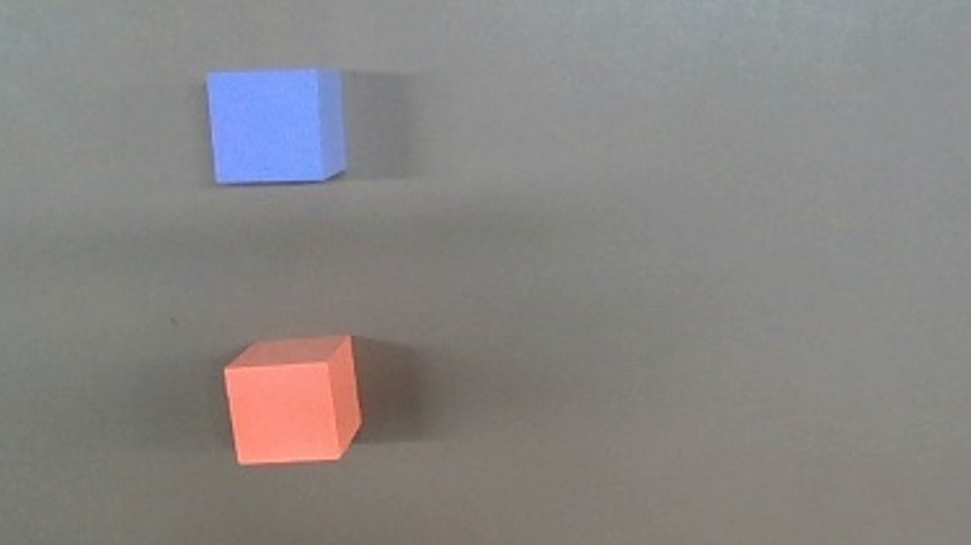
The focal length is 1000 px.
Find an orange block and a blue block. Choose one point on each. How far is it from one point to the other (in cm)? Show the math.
Orange block: at (293, 391), depth ~ 58.0 cm
Blue block: at (275, 120), depth ~ 54.1 cm
Difference across the image ~ 15.0 cm
Depth difference = 58.0 - 54.1 = 3.9 cm
Distance = sqrt(difference across the image**2 + depth difference**2) = sqrt(15.0**2 + 3.9**2) = 15.5 cm
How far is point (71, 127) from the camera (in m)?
0.61
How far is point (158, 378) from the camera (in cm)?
64.6
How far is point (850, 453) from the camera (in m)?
0.64
